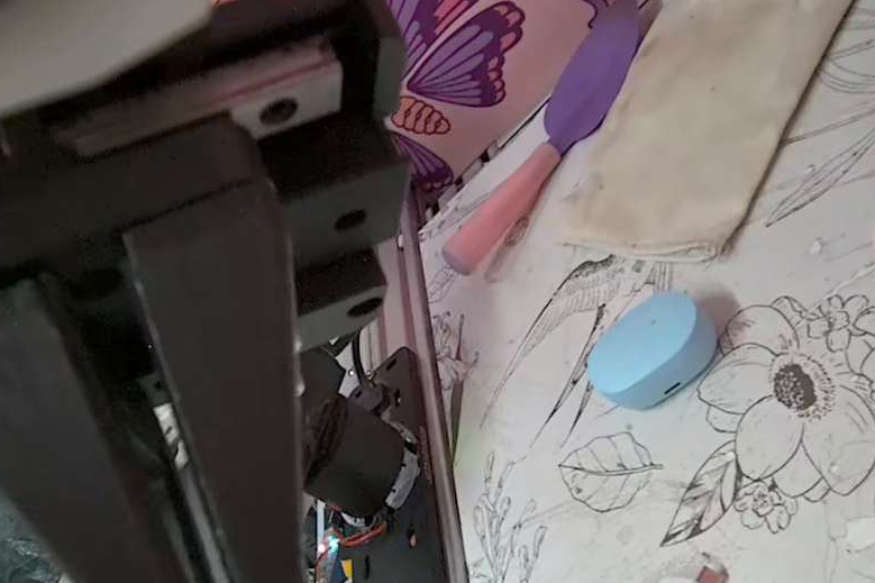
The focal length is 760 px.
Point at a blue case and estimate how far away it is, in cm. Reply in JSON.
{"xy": [652, 353], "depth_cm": 35.3}
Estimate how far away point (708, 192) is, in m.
0.395
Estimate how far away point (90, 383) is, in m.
0.092
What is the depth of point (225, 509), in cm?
9.4
